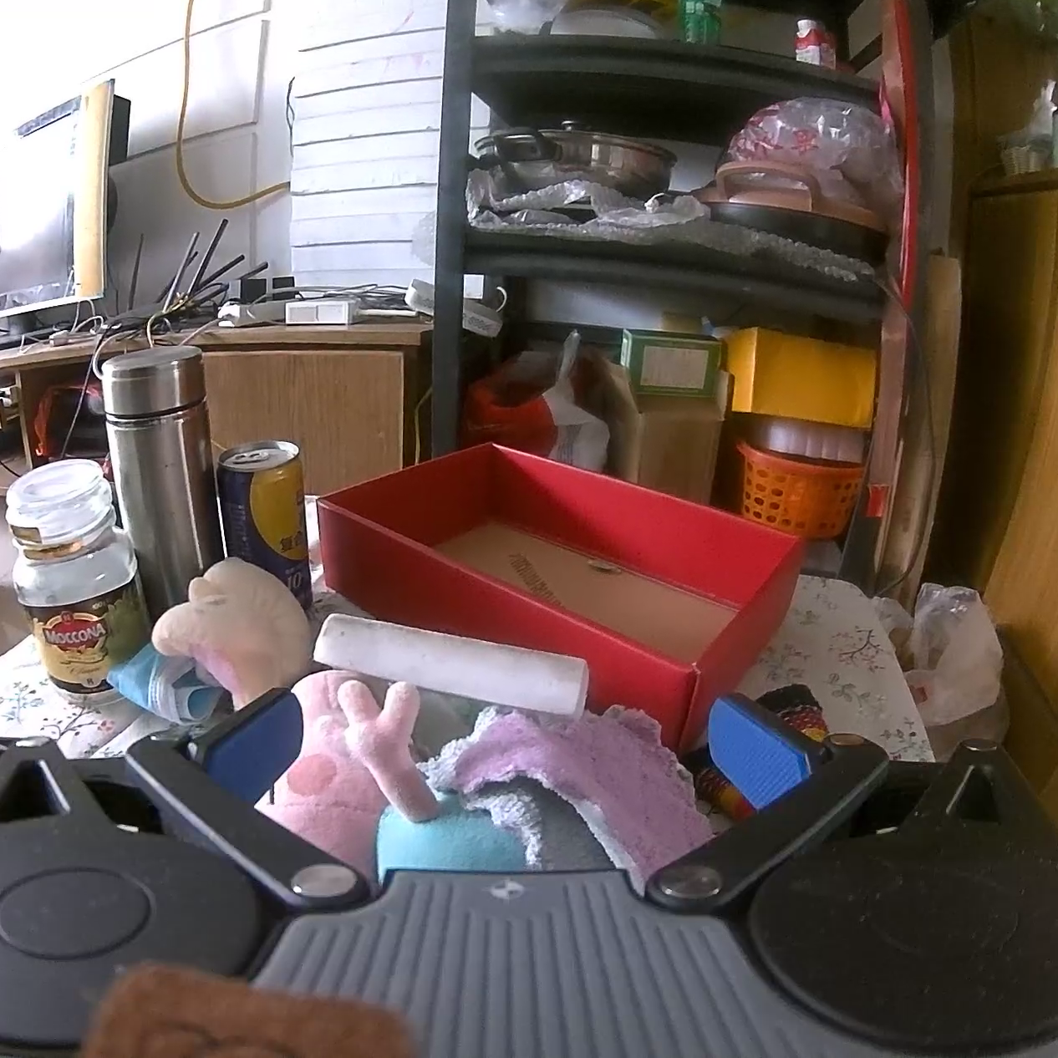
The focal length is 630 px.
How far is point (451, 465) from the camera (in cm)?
50.2
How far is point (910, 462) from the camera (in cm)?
63.9
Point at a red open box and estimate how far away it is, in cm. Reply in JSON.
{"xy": [552, 557], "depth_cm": 48.5}
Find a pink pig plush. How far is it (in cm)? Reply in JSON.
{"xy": [335, 766], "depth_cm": 19.4}
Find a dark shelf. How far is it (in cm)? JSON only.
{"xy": [669, 248], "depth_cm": 61.4}
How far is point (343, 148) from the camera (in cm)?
90.7
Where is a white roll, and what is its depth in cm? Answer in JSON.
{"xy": [452, 662], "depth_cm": 21.0}
